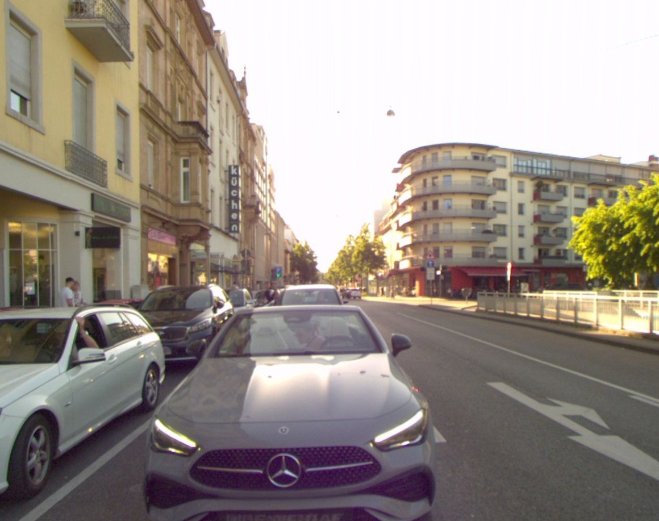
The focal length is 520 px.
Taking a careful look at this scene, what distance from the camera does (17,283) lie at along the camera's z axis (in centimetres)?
1551

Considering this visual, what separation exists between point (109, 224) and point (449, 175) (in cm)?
5113

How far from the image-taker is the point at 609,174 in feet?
237

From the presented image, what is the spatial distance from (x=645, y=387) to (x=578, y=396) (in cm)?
155

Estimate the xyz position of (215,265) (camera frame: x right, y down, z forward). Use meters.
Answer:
(-7.25, 0.34, 32.68)

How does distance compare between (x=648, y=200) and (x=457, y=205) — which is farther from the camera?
(x=457, y=205)

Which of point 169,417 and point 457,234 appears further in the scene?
point 457,234

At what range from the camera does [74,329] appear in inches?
208

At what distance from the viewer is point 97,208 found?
15.4 meters

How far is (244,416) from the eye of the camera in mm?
3181

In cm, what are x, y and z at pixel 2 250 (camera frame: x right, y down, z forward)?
(-845, -23, 1333)

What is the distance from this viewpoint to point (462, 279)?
61.6 metres

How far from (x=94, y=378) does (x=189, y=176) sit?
798 inches

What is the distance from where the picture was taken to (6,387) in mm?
4238

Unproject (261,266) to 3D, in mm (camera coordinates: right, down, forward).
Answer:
(-7556, 709, 57552)

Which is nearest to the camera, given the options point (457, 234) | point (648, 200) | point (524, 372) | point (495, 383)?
point (495, 383)

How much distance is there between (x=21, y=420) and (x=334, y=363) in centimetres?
281

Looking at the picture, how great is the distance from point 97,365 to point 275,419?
3.12 meters

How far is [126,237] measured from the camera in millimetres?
17961

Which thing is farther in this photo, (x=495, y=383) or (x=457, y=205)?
(x=457, y=205)

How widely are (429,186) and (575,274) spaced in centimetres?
2443

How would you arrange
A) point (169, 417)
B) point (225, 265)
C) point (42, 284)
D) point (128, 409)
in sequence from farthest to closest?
point (225, 265) > point (42, 284) > point (128, 409) > point (169, 417)

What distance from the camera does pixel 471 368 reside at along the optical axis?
10.1m
